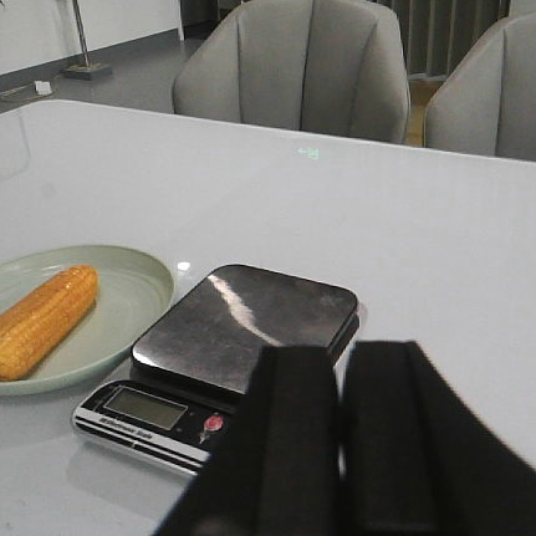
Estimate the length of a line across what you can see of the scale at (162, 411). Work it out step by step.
Real size: about 20.1 cm
Edge pixels: (111, 448), (316, 282)
Apparent size = sqrt((316 - 111)^2 + (448 - 282)^2) = 264 px
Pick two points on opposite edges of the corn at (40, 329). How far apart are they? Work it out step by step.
Real size: about 4.4 cm
Edge pixels: (15, 303), (55, 344)
Apparent size = sqrt((55 - 15)^2 + (344 - 303)^2) = 57 px
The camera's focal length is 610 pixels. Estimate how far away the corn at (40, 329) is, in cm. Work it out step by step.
Depth = focal length * real size / apparent size = 610 * 4.4 / 57 = 47.1 cm
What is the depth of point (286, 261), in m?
0.622
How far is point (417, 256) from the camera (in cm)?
63.0
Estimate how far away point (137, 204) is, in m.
0.745
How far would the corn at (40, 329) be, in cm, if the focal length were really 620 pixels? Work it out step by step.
Depth = focal length * real size / apparent size = 620 * 4.4 / 57 = 47.9 cm
